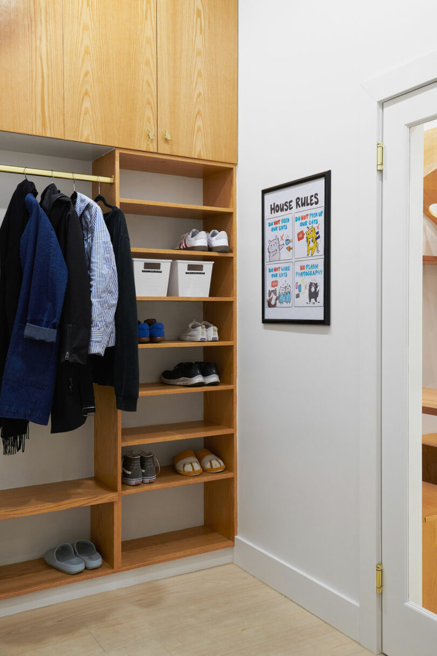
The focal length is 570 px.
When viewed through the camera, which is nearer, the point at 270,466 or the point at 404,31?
the point at 404,31

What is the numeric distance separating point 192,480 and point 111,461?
0.42m

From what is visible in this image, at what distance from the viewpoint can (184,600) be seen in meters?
2.49

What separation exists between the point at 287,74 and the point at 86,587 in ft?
8.04

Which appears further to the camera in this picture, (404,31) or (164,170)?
(164,170)

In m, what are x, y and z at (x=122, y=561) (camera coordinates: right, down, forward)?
(-0.45, 1.09, 2.63)

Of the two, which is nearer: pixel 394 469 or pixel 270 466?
pixel 394 469

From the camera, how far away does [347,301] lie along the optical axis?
220 centimetres

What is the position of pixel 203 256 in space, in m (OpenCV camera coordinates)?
(-0.08, -0.37, 2.91)

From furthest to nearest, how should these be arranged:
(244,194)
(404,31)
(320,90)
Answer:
(244,194), (320,90), (404,31)

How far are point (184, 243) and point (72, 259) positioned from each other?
0.71m

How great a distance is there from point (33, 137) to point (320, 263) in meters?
1.30

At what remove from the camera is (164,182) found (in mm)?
2980

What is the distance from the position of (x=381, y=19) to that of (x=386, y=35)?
70 mm

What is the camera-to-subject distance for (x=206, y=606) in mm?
2432

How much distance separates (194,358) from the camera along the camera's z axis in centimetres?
311

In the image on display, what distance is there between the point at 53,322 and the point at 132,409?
0.52 meters

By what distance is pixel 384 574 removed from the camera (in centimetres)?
205

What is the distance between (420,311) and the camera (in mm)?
1953

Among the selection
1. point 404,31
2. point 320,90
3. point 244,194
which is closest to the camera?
point 404,31

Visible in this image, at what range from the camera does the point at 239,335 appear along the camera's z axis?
9.44 ft

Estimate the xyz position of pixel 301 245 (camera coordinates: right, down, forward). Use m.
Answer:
(0.36, -0.35, 2.43)

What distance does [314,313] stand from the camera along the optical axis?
7.72ft
